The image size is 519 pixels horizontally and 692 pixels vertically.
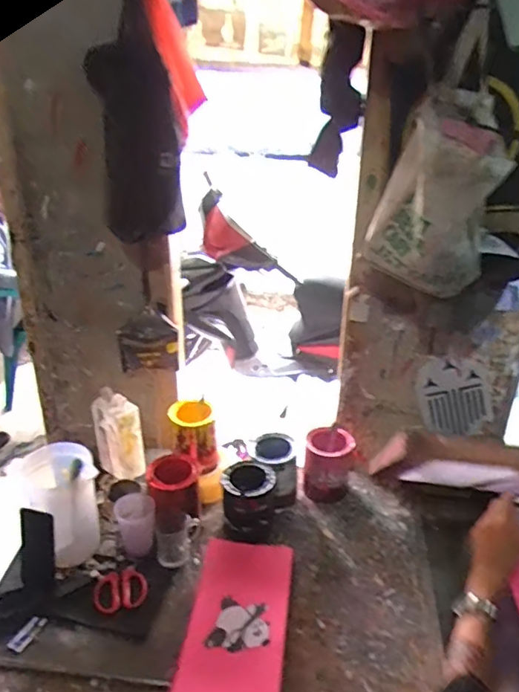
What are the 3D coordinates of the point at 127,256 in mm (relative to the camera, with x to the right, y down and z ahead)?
(-281, -190, 1209)

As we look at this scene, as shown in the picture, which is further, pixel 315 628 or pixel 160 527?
pixel 160 527

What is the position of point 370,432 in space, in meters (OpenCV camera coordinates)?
(0.279, 0.219, 1.418)

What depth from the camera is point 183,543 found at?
1.119 m

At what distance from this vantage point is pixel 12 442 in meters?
2.397

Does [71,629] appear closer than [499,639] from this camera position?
Yes

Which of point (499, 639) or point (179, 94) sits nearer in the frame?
point (179, 94)

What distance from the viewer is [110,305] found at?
1276 mm

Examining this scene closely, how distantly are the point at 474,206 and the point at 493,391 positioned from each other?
0.546 meters

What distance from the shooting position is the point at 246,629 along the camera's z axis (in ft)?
3.164

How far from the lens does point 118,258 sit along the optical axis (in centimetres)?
118.7

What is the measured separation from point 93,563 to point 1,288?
147.0 centimetres

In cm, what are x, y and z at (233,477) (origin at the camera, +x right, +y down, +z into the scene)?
(-5.2, 26.4, 113.5)

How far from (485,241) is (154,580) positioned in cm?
89.0

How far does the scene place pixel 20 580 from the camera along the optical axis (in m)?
1.078

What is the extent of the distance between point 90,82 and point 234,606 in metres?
0.964

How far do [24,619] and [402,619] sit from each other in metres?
0.672

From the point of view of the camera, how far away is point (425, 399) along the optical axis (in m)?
1.346

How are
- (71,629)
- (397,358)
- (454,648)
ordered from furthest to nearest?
(397,358)
(71,629)
(454,648)

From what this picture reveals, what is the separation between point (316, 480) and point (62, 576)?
0.559 metres

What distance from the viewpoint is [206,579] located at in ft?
3.498

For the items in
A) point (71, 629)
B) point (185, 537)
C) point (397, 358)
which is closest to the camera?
point (71, 629)

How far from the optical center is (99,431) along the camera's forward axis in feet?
4.070
